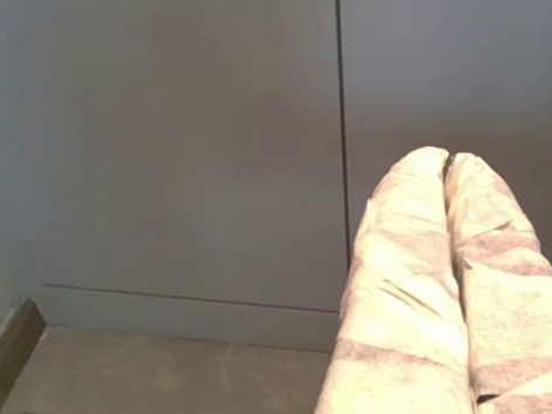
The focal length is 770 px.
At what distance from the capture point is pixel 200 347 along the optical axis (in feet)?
3.943

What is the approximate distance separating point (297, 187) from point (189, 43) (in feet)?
0.723

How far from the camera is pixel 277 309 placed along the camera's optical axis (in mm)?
1114

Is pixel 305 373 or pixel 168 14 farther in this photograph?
pixel 305 373

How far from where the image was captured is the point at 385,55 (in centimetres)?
76.2

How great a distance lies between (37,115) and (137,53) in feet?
0.534

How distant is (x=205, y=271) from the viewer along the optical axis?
1076 mm

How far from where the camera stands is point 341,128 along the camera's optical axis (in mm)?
843

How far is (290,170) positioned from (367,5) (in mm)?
243

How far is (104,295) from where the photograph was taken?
1.161 metres

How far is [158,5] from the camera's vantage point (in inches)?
30.40

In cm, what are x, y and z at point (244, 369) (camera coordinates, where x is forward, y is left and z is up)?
(116.6, 4.5, -24.4)

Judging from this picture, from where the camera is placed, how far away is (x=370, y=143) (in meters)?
0.853

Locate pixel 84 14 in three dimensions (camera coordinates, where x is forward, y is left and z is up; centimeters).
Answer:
(79.6, 18.6, 19.0)

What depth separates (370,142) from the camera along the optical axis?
850 millimetres

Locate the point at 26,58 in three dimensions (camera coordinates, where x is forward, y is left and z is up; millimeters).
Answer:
(850, 258, 155)

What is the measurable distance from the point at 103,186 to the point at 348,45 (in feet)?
1.245

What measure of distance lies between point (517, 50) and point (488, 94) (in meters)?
0.059

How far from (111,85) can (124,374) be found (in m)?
0.499
